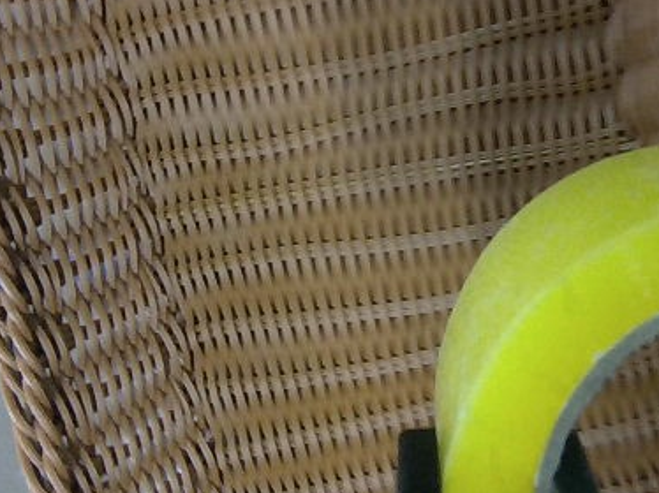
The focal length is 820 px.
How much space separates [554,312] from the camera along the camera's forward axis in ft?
0.41

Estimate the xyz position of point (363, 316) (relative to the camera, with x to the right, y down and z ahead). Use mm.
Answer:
(13, 26, 303)

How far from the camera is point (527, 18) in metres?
0.27

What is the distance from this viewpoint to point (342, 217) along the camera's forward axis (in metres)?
0.30

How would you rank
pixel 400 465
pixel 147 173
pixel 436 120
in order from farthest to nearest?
1. pixel 147 173
2. pixel 436 120
3. pixel 400 465

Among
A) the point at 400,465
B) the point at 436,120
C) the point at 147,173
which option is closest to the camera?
the point at 400,465

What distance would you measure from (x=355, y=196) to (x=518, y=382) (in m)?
0.17

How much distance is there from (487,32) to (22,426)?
7.78 inches

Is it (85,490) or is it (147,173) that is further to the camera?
(147,173)

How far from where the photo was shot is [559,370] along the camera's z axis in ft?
0.42

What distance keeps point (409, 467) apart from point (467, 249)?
5.99 inches

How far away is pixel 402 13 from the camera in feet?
0.90

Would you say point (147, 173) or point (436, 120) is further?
point (147, 173)

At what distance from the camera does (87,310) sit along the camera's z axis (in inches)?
11.31

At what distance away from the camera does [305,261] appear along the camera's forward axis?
303 millimetres

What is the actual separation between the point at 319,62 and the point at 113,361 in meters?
0.13

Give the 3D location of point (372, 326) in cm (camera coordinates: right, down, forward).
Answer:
(1.6, 3.0, 30.4)

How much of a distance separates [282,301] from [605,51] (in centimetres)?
14.7

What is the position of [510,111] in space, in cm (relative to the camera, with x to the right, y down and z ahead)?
(6.2, -4.6, 27.4)

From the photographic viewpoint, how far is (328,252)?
0.986 feet

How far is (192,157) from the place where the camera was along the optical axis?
0.992ft

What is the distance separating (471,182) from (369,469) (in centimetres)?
11.8

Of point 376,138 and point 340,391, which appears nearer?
point 376,138
